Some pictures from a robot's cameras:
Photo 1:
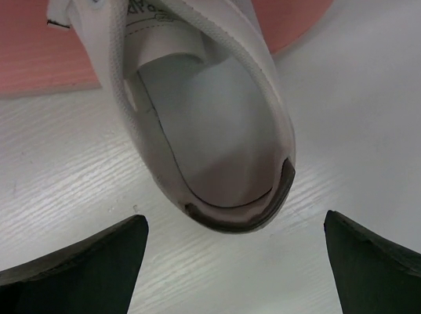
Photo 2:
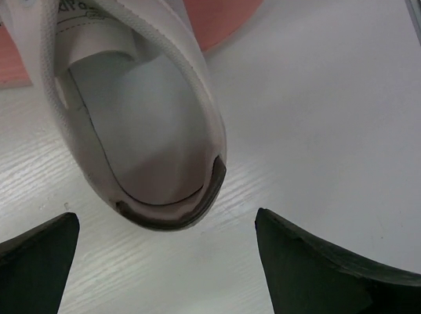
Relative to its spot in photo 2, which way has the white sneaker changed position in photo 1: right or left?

right

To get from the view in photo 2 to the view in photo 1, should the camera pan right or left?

left

